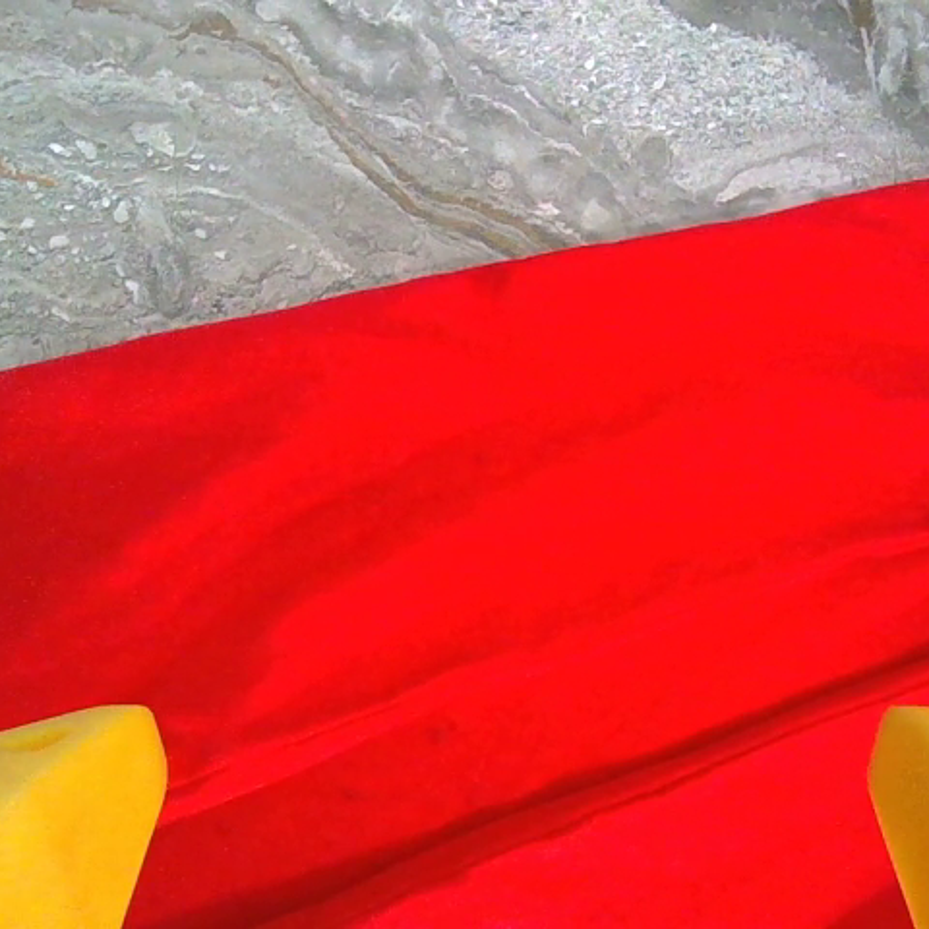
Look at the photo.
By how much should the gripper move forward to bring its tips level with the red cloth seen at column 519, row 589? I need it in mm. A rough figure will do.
Looks like 94 mm.
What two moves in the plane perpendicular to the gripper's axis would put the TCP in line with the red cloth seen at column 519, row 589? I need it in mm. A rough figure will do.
Move 1 mm right and 41 mm down.
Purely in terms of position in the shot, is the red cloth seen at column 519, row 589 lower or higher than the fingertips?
In the shot, the red cloth seen at column 519, row 589 appears higher than the fingertips.
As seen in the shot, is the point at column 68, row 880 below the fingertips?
Yes.
